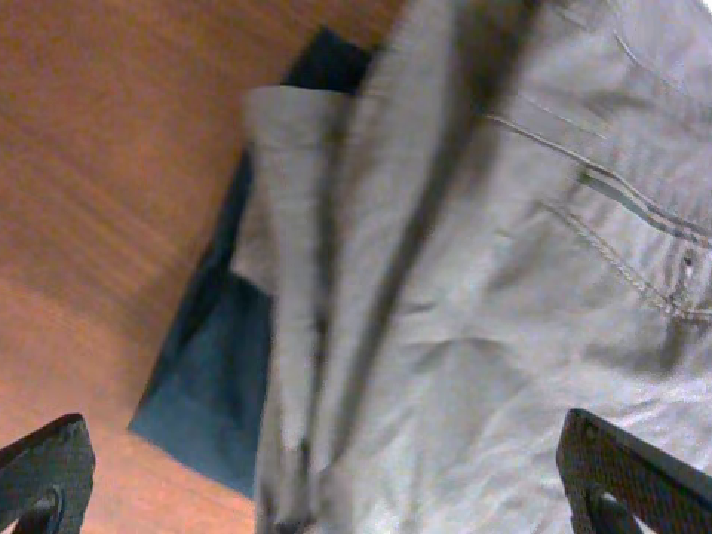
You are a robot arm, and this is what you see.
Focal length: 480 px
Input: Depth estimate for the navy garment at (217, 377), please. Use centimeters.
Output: 23.3 centimeters
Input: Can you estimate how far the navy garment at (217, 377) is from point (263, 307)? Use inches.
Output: 1.6 inches
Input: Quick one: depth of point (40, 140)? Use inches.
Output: 8.7 inches
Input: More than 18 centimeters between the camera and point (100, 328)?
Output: Yes
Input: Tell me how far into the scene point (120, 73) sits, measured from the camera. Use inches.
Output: 8.9 inches
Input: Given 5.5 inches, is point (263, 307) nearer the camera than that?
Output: No
